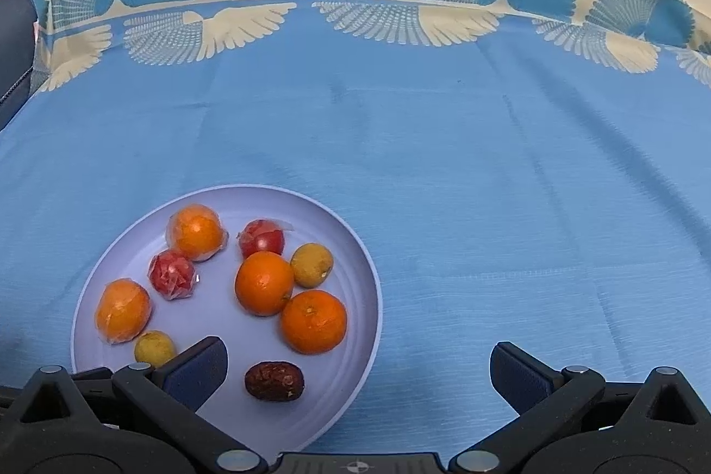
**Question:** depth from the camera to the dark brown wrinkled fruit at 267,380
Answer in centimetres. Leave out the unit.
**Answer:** 20.1

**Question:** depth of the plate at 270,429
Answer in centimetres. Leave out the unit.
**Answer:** 19.9

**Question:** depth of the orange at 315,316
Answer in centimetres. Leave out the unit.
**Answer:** 21.4

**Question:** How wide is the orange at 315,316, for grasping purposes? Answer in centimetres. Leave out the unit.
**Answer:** 3.6

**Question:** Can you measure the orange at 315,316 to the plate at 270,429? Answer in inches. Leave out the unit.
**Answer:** 2.6

